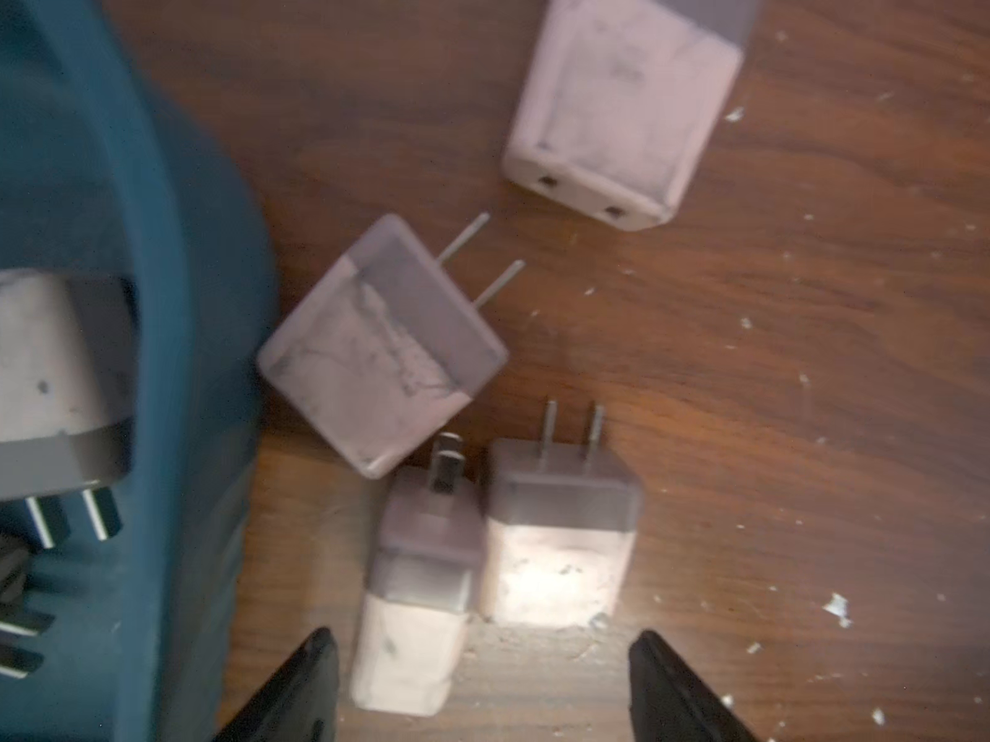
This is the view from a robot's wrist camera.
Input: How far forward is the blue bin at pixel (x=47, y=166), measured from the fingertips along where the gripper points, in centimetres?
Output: Roughly 4.7 cm
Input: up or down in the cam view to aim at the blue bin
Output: Up
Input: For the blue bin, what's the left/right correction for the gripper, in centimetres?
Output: Left 10.1 cm
